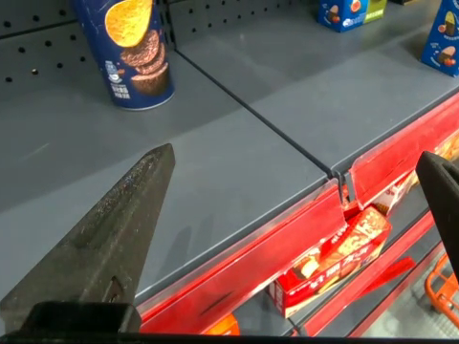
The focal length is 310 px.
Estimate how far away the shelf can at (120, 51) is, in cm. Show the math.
Physical size ≈ 5.8 cm
Opposite edges: (95, 57), (164, 43)
Size in pixels = sqrt((164 - 95)^2 + (57 - 43)^2) = 70 px
Distance from the camera = focal length * physical size / size in pixels = 310 * 5.8 / 70 = 25.7 cm
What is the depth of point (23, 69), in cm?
30.5
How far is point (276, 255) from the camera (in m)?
0.24
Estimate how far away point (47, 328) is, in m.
0.06
